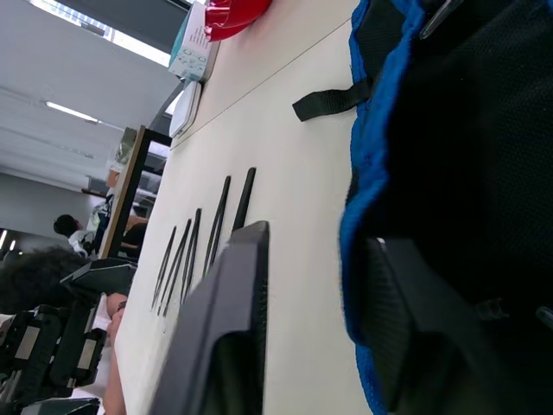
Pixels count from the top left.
How much farther away does the point at 148,372 sit than the point at 36,365? 20.2 cm
What depth does the camera see the point at 320,131 at? 21.9 cm
depth check: the point at 505,213 beyond the point at 241,22? True or false? false
When you look at this picture and think about how far things are from the camera, which would you say is nearer, the point at 505,131 or the point at 217,220? the point at 505,131
How far would I have to move to get from the point at 505,213 to the point at 148,372 in a straight line? 42.6 cm
Checking: how far is the point at 217,220 from the point at 241,22? 22.2 cm
